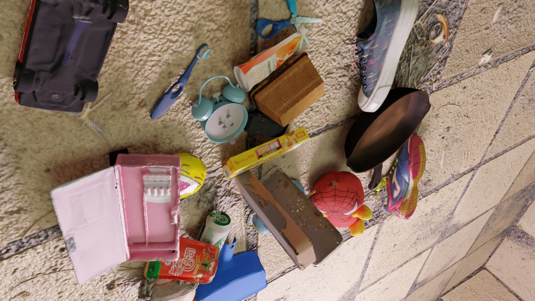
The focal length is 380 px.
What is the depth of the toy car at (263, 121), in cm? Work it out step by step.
Endpoints: (248, 115), (284, 132)
Physical size ≈ 6.9 cm
Size in the image = √((284 − 248)² + (132 − 115)²) = 40 px
Depth = focal length × physical size / size in the image = 380 × 6.9 / 40 = 65.5 cm
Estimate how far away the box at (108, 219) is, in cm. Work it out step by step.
Endpoints: (178, 155), (78, 283)
Physical size ≈ 25.1 cm
Size in the image = √((178 − 78)² + (283 − 155)²) = 162 px
Depth = focal length × physical size / size in the image = 380 × 25.1 / 162 = 58.9 cm
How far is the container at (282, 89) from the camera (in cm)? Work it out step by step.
Endpoints: (258, 110), (313, 65)
Physical size ≈ 11.4 cm
Size in the image = √((313 − 258)² + (110 − 65)²) = 71 px
Depth = focal length × physical size / size in the image = 380 × 11.4 / 71 = 61.0 cm
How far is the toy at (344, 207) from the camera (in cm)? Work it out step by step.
Endpoints: (318, 179), (363, 232)
Physical size ≈ 16.5 cm
Size in the image = √((363 − 318)² + (232 − 179)²) = 70 px
Depth = focal length × physical size / size in the image = 380 × 16.5 / 70 = 89.6 cm
